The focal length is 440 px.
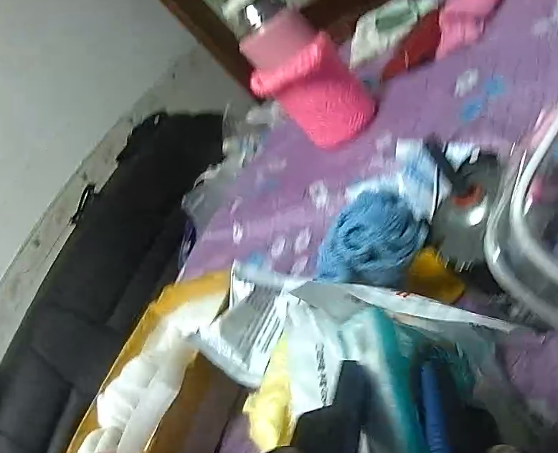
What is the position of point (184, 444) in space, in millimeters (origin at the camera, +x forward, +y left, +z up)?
(249, 66, -132)

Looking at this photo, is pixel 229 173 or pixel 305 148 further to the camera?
pixel 229 173

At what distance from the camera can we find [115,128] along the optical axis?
1.587 meters

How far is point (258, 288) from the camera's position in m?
0.294

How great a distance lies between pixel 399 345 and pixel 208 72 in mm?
1906

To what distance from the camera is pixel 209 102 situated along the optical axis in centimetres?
183.2

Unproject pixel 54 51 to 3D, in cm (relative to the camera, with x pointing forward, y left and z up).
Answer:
(143.7, 89.1, 65.8)

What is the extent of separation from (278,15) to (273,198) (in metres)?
0.186

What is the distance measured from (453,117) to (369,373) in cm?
26.6

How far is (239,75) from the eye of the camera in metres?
1.697

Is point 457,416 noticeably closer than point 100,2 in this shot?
Yes

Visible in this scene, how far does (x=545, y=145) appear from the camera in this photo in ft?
0.346

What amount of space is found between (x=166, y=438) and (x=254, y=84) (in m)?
0.341

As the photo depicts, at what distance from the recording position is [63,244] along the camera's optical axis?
4.573 feet

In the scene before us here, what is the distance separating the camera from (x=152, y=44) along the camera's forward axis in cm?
170.0

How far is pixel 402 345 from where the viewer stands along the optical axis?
12.1 cm

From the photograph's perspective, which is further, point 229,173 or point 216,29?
point 216,29

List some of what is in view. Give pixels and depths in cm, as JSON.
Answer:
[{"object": "teal pack", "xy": [394, 392], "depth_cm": 10.9}]
